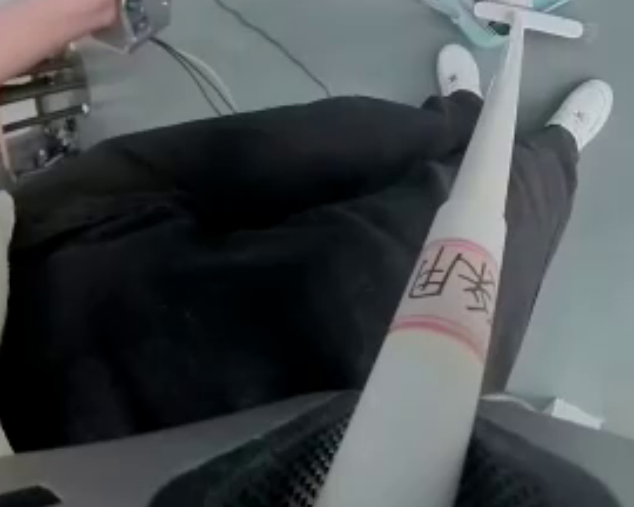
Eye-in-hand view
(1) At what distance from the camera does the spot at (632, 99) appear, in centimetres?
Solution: 53.5 centimetres
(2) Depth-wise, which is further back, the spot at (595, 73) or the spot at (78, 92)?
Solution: the spot at (78, 92)
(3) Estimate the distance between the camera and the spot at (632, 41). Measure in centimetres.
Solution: 47.9 centimetres
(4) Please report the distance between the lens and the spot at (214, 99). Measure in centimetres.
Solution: 143.5 centimetres
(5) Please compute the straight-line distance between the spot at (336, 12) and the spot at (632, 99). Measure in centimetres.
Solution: 85.7 centimetres
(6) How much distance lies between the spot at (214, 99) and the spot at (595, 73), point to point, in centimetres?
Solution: 138.8 centimetres
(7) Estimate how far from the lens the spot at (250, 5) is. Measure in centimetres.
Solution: 115.5 centimetres
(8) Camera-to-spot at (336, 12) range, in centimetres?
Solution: 93.9 centimetres
